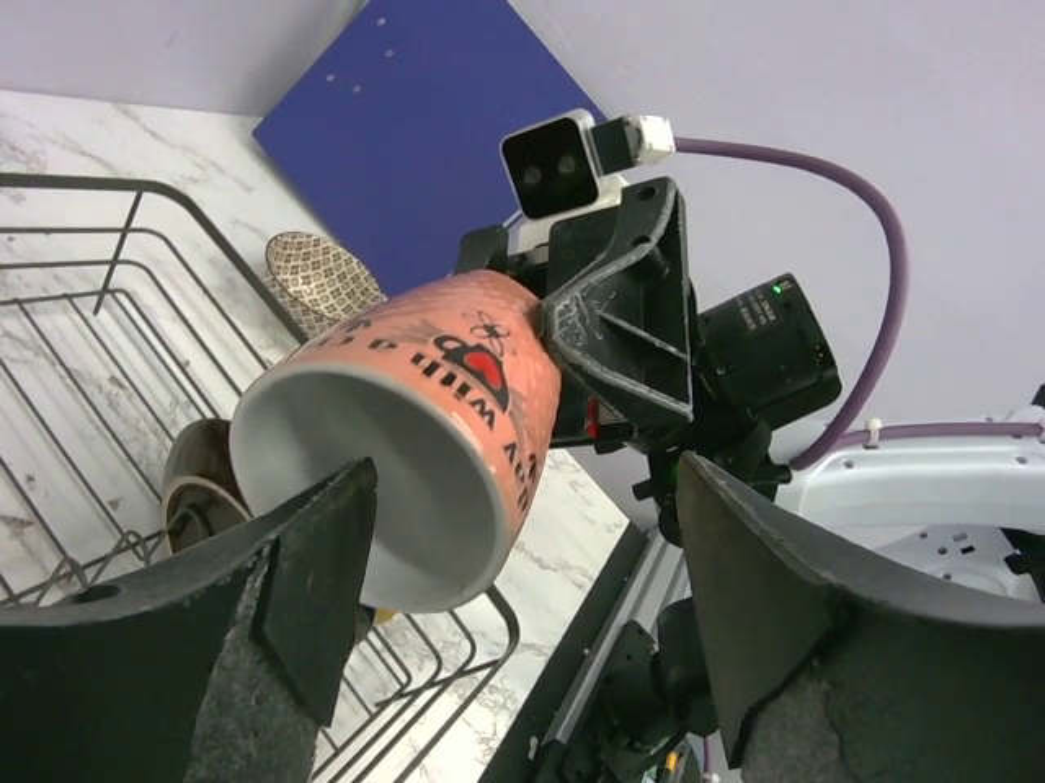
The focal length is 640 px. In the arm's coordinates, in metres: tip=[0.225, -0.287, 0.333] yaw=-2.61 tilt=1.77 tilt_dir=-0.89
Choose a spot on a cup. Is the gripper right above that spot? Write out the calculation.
Cup: pixel (433, 384)
Spot straight below the gripper: (524, 474)
Offset right in the picture ≈ -0.033 m
Offset up in the picture ≈ -0.011 m (measured in the arm's xy plane; from this camera angle, the point appears above the landing spot)
Picture right, in the arm's axes = (cos(yaw), sin(yaw)) = (cos(-2.61), sin(-2.61)) = (-0.862, -0.507)
Picture up, in the arm's axes = (-sin(yaw), cos(yaw)) = (0.507, -0.862)
Move = offset right * picture right + offset up * picture up = -0.033 * (-0.862, -0.507) + (-0.011) * (0.507, -0.862) = (0.023, 0.026) m
New position = tip + move = (0.225, -0.287) + (0.023, 0.026) = (0.248, -0.261) m
Distance to move = sqrt(0.023^2 + 0.026^2) = 0.035 m
Lined up (within 0.02 m)? 0.035 >= 0.02, so no
